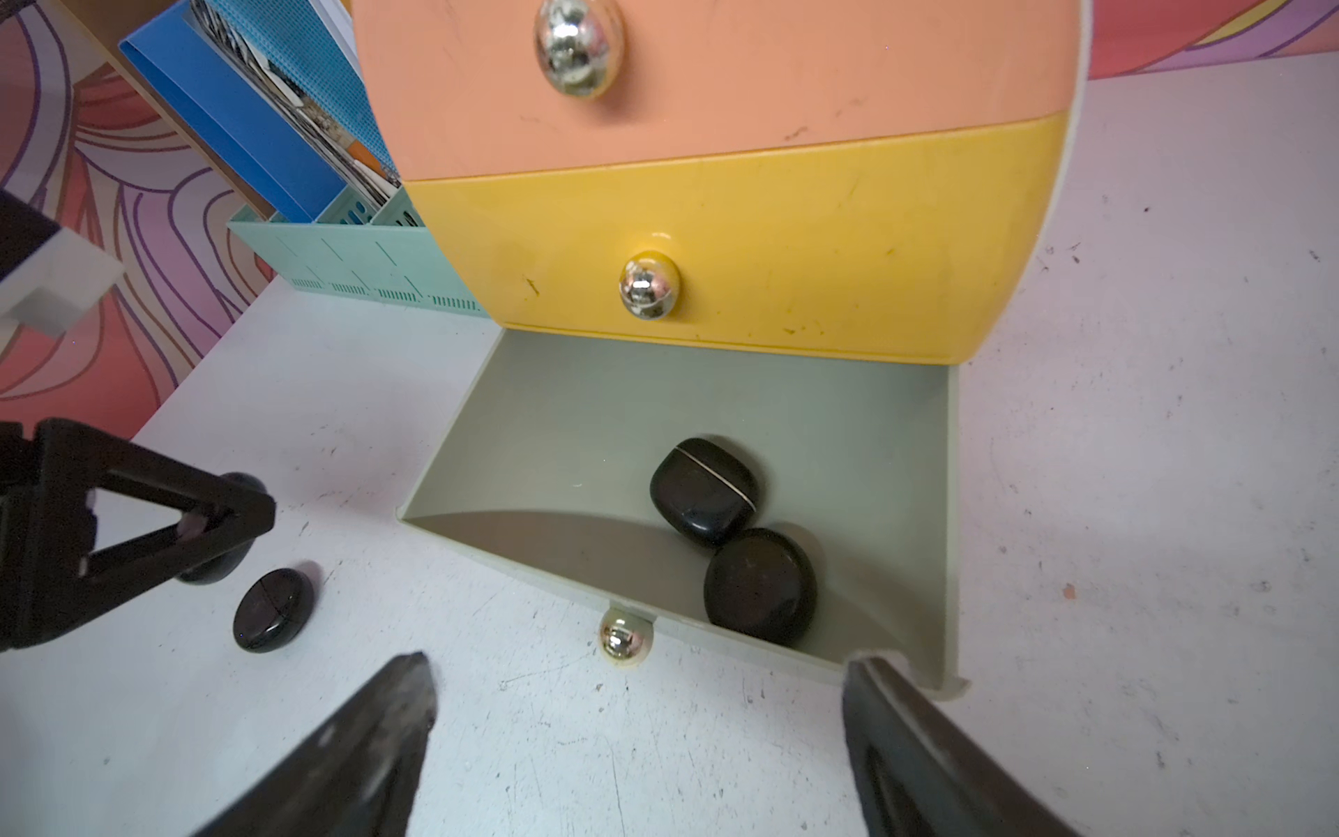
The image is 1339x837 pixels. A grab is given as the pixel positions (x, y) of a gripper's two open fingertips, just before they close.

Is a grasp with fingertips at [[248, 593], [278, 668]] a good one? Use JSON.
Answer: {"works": true}

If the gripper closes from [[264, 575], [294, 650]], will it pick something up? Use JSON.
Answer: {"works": true}

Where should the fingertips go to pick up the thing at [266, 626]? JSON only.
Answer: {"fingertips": [[227, 635], [327, 614]]}

